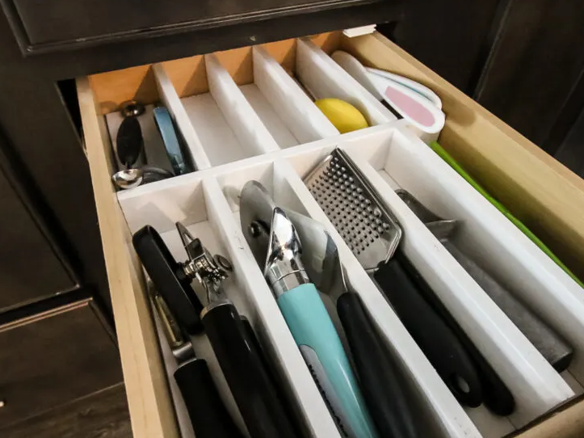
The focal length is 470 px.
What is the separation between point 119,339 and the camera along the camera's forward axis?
1.18ft

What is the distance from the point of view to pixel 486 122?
0.55 metres

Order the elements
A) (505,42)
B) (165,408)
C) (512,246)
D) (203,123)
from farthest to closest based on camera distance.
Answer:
(505,42)
(203,123)
(512,246)
(165,408)

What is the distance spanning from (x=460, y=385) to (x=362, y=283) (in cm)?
12

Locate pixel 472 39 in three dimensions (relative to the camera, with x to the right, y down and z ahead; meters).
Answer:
(0.29, -0.29, 0.80)

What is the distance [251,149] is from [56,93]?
0.24 meters

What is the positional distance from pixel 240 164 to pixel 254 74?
0.25 m

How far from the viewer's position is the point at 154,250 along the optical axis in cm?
45

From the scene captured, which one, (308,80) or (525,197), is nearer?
(525,197)

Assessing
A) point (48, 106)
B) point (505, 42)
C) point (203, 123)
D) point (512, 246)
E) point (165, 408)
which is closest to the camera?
point (165, 408)

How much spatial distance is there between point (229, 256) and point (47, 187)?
1.02ft

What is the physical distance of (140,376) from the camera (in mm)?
344

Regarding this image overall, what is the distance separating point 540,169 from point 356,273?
23 centimetres

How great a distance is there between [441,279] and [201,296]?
238 millimetres

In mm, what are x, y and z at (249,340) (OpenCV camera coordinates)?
(-36, 102, 390)

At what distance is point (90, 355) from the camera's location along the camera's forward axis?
2.85 ft

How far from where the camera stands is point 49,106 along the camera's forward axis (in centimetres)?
56

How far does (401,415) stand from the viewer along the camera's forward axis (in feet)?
1.13

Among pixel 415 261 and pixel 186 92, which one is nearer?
pixel 415 261

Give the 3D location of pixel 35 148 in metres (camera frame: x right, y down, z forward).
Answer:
(-0.32, -0.09, 0.58)

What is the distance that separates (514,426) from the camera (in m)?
0.39

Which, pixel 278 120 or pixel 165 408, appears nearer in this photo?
pixel 165 408

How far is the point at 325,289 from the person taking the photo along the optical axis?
482 millimetres
